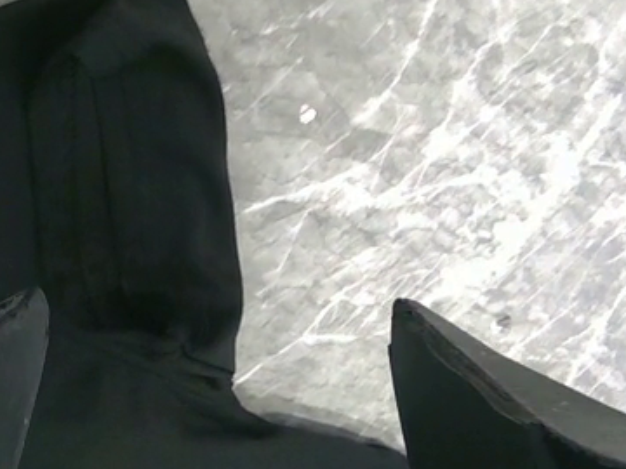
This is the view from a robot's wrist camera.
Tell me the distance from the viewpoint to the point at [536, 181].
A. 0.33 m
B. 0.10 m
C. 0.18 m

A

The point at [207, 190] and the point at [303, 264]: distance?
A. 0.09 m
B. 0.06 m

B

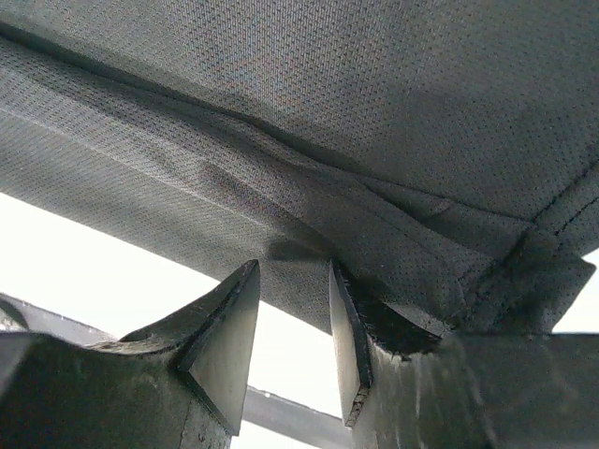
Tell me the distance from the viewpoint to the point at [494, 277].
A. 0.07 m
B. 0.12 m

B

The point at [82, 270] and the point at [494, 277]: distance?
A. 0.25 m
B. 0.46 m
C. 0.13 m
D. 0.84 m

A

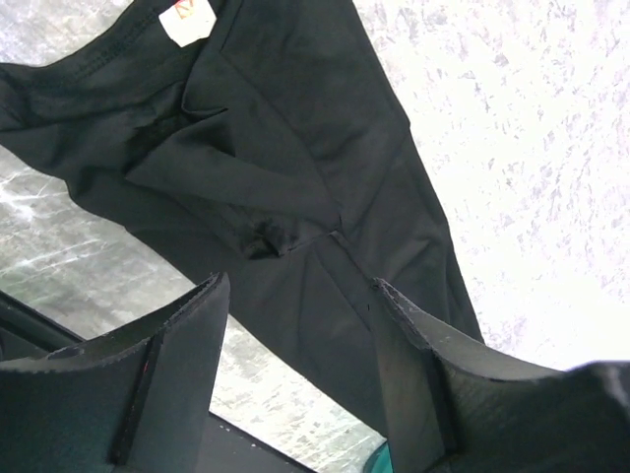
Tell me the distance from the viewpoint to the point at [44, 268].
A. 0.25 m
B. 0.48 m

A

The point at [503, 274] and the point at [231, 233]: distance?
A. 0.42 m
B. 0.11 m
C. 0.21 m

A

